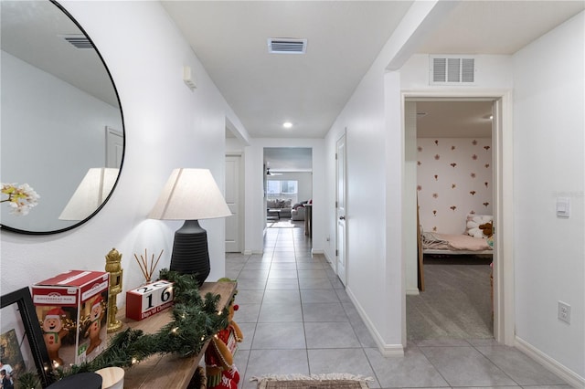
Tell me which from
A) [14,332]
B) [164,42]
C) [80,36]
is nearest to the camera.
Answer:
[14,332]

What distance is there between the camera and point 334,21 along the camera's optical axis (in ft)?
5.65

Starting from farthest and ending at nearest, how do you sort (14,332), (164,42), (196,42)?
1. (196,42)
2. (164,42)
3. (14,332)

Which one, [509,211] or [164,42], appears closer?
[164,42]

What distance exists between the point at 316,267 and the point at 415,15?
373cm

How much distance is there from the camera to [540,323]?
1.90m

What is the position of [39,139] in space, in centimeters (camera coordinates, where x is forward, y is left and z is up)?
(75, 72, 16)

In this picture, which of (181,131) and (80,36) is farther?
(181,131)

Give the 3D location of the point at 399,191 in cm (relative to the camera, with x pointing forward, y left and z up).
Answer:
(202, -82, 2)

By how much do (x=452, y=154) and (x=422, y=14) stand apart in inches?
185

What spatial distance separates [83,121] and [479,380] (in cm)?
258

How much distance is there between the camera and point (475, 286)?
3510 mm

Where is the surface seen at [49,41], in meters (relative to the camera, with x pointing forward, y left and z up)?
(0.82, 0.75, 0.47)

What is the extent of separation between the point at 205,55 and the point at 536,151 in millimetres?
2611

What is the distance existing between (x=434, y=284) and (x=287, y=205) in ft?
30.4

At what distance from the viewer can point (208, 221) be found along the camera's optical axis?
233 centimetres

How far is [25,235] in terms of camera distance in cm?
75

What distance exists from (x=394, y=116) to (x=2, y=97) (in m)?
2.05

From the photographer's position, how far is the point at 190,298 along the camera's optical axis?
115cm

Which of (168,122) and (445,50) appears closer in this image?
(168,122)

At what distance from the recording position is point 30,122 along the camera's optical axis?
730 mm

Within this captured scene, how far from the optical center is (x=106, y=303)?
83 centimetres

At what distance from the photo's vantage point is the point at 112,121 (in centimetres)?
108
